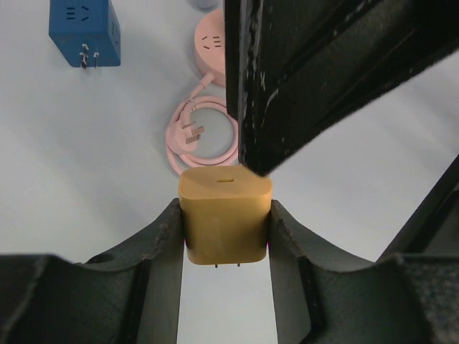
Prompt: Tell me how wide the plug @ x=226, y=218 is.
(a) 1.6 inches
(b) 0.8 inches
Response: (a) 1.6 inches

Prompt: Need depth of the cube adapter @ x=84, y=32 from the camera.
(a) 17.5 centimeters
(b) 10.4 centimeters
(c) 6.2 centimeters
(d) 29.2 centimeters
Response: (d) 29.2 centimeters

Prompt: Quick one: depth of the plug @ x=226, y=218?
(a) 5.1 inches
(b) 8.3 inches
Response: (a) 5.1 inches

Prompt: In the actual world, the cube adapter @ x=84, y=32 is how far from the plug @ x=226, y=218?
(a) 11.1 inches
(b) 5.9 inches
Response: (a) 11.1 inches

